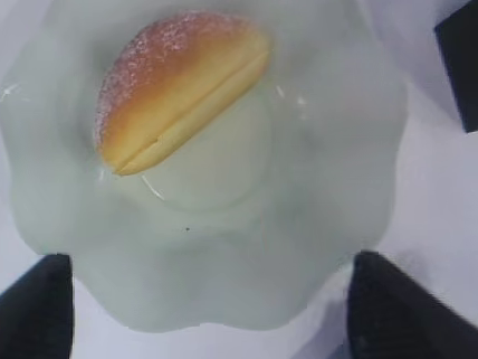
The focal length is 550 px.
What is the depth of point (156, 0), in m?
0.323
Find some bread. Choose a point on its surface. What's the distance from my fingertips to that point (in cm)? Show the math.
Where the fingertips would meet: at (211, 292), depth ≈ 12.0 cm
Bread: at (189, 64), depth ≈ 29.1 cm
Forward = object depth - fingertip depth = 29.1 - 12.0 = 17.1 cm
Right of the fingertips ≈ -0.8 cm
Down from the fingertips ≈ -7.6 cm
Distance = √(forward² + right² + down²) = √(17.1² + (-0.8)² + (-7.6)²) = 18.7 cm
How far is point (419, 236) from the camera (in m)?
0.346
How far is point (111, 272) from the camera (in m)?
0.303
